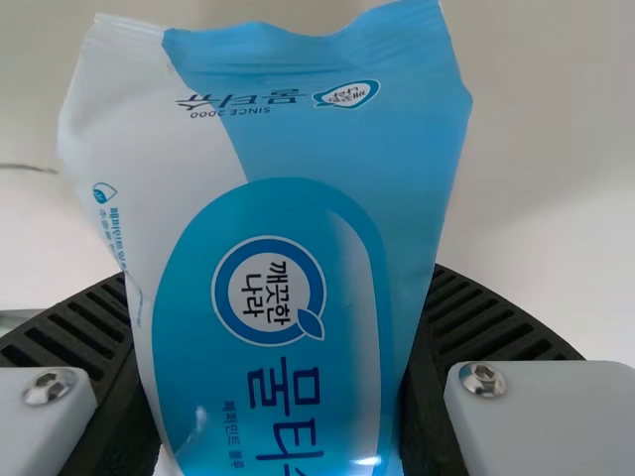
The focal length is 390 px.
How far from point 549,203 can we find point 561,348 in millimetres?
71

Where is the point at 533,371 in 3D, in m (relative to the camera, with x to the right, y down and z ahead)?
(0.034, 0.021, 0.062)

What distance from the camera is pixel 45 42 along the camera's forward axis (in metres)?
0.112

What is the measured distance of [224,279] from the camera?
0.214 ft

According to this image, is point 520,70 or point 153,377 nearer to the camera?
point 153,377

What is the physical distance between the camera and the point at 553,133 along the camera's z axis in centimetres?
12.1

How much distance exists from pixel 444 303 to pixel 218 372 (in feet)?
0.167

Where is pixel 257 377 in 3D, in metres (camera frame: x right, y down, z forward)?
(-0.011, 0.024, 0.068)

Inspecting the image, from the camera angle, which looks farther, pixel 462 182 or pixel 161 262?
pixel 462 182

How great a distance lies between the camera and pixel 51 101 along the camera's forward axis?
0.387 ft

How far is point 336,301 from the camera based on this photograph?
0.067m

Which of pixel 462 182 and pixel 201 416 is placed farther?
pixel 462 182

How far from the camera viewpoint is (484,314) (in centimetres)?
8.3

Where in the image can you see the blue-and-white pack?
[289,218]

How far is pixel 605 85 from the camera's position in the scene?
117 mm

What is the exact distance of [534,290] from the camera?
0.139m

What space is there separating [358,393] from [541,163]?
99 mm

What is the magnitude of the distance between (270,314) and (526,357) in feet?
0.159
